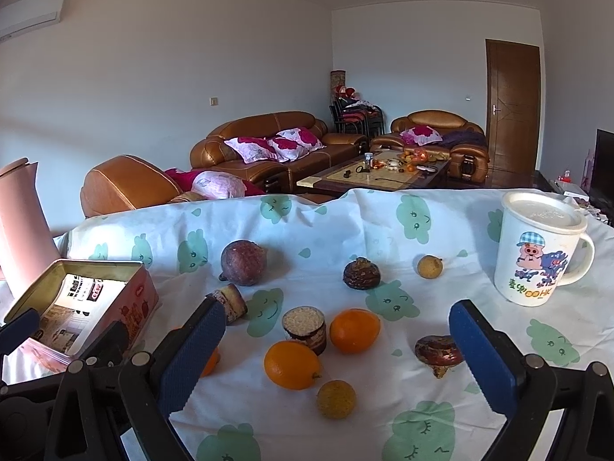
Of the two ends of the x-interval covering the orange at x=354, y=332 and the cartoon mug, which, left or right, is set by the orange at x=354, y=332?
left

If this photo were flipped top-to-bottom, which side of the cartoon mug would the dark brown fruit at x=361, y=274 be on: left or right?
left

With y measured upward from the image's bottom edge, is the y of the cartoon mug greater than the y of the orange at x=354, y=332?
yes

